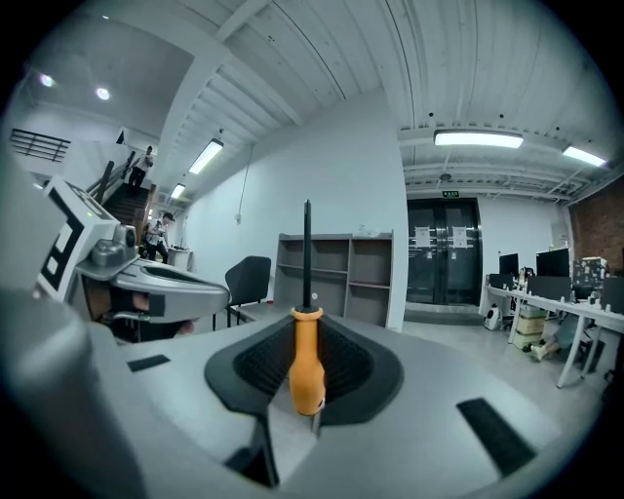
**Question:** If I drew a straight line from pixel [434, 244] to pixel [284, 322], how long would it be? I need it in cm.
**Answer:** 376.3

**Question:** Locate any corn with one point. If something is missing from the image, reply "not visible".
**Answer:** not visible

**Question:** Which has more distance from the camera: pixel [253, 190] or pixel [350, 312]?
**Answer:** pixel [253, 190]

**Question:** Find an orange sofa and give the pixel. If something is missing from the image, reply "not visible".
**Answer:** not visible

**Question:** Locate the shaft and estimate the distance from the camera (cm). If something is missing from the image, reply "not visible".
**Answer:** [306, 253], 11.0 cm

